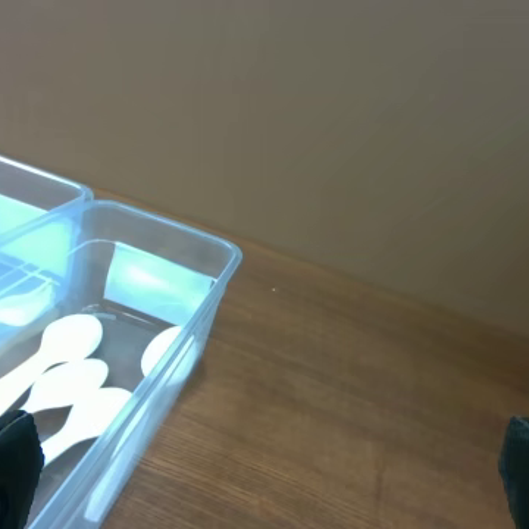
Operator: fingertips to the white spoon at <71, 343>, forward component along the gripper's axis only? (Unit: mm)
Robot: 233 millimeters
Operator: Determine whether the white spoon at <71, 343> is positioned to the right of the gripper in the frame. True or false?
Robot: False
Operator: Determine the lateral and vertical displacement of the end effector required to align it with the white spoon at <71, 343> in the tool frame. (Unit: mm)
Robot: 154 millimeters to the left, 136 millimeters down
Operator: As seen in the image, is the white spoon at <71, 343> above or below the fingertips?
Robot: Above
